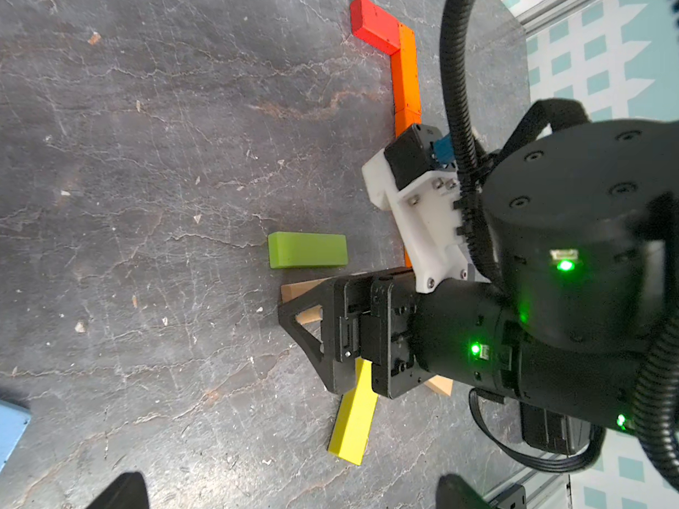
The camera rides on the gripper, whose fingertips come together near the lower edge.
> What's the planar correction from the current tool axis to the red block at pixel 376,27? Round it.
0.09 m to the right; 0.14 m up
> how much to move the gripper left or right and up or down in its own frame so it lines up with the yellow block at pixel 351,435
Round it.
0.05 m to the right; 0.15 m down
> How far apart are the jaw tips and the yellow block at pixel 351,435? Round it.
0.22 m
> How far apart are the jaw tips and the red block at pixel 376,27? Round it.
0.41 m
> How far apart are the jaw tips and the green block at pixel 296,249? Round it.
0.20 m
